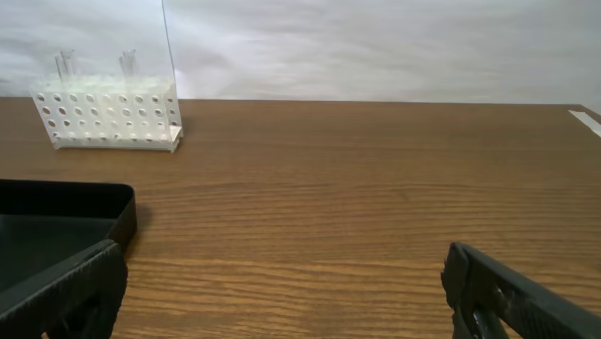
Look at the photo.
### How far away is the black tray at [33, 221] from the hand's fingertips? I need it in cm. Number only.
36.3

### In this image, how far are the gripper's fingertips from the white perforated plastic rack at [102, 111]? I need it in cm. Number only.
43.4

